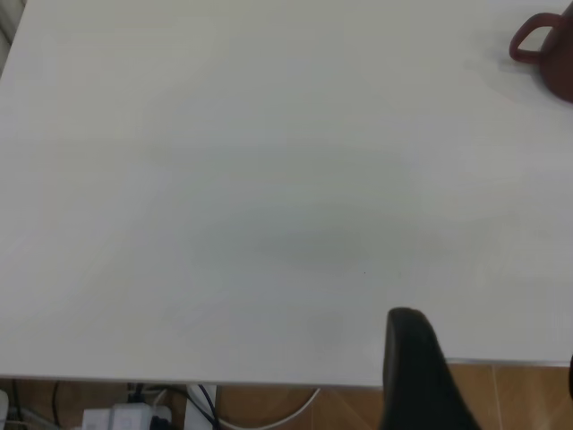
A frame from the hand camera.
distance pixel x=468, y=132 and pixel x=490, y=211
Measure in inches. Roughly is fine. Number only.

3

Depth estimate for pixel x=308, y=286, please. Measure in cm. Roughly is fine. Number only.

48

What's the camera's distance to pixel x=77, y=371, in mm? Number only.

447

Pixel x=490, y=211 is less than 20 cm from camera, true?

no

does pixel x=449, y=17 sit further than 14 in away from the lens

yes

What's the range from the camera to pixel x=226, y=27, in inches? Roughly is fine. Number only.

24

